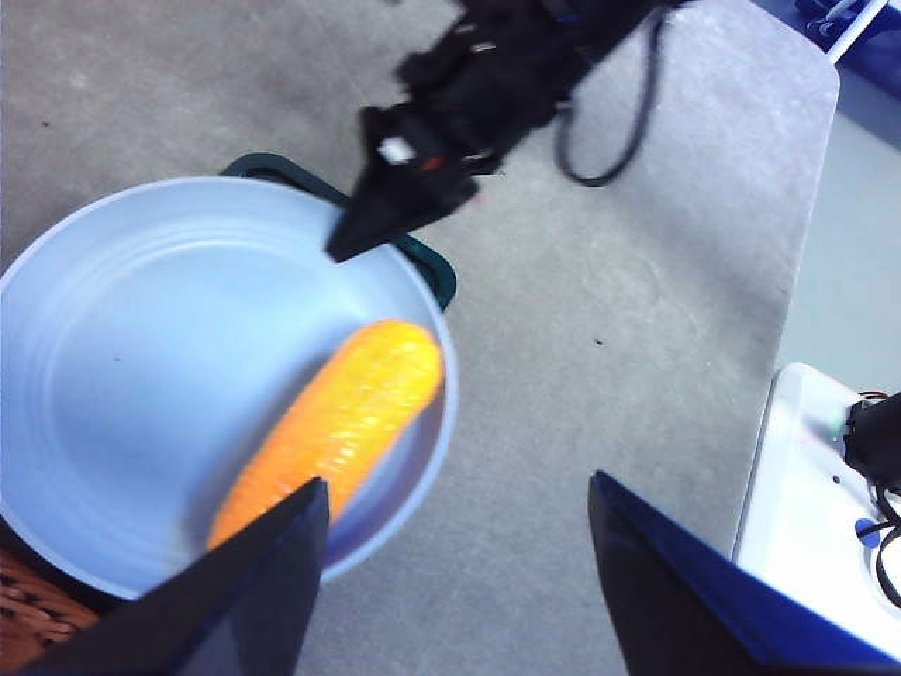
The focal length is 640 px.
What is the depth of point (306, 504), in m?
0.107
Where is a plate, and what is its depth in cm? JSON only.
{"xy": [128, 354], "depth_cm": 31.7}
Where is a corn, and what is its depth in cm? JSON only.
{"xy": [331, 424], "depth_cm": 28.9}
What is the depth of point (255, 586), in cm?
8.8
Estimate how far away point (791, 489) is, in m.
0.430
